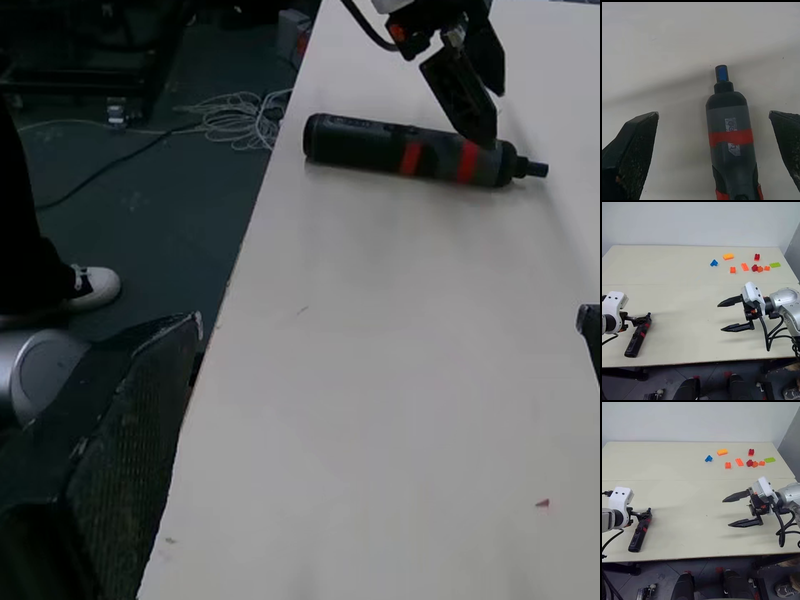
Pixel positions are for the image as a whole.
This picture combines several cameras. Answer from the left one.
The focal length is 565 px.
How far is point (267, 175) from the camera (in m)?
0.397
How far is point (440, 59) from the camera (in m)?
0.344
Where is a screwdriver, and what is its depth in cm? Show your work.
Pixel: (422, 153)
Edges: (304, 136), (547, 171)
Span in the image = √((547 − 304)² + (171 − 136)²) = 246 px
True span ≈ 17.4 cm
Depth = focal length × true span ÷ span in the image = 565 × 17.4 ÷ 246 = 40.0 cm
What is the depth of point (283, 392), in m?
0.276
